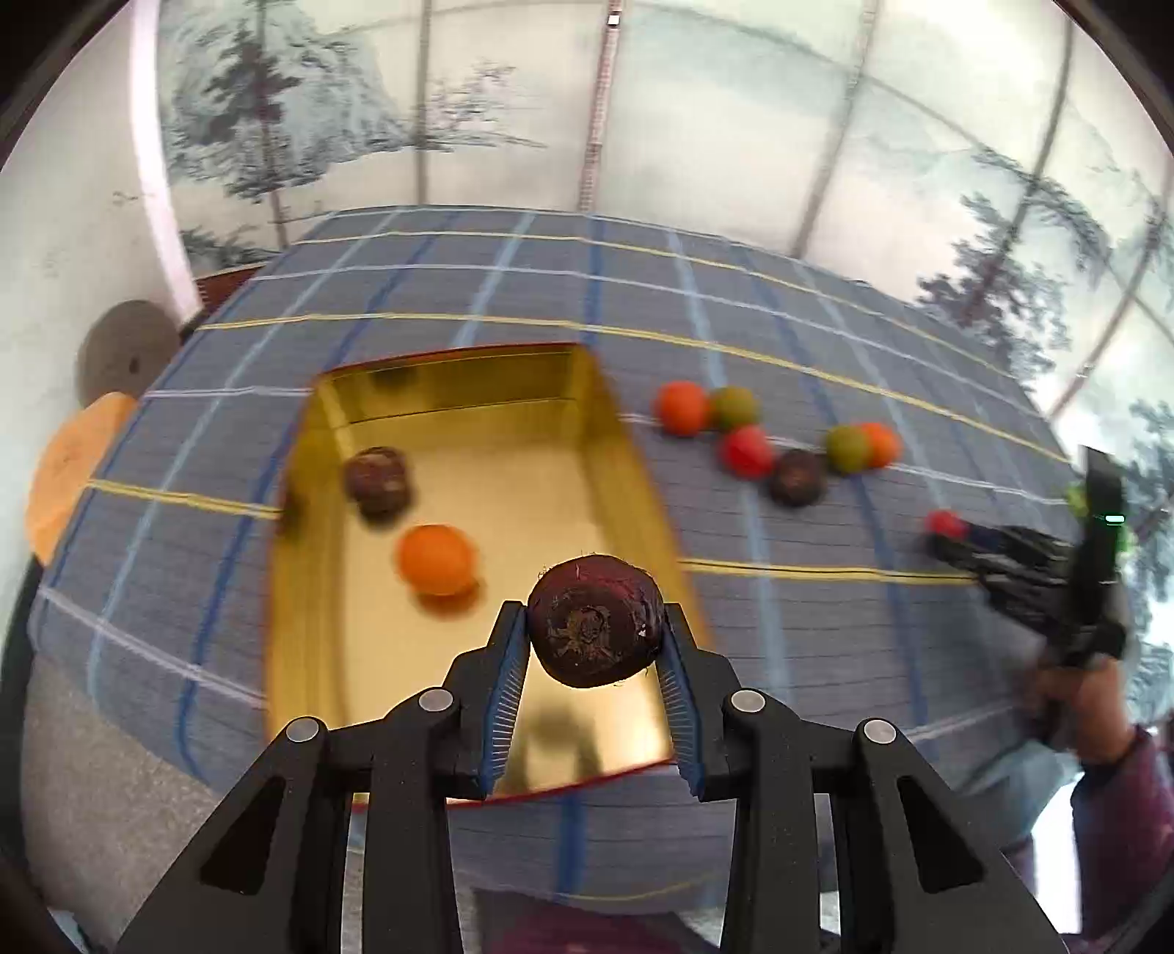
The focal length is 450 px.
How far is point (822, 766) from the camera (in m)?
0.060
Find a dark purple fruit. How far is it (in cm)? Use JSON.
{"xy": [376, 485], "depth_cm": 22.5}
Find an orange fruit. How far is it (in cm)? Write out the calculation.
Pixel: (434, 558)
Opposite edges: (436, 525), (436, 596)
Size in the image = 596 - 525 = 71 px
True size ≈ 3.3 cm
Depth = focal length * true size / size in the image = 450 * 3.3 / 71 = 20.9 cm
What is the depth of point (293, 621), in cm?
17.1
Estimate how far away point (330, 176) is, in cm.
86.2
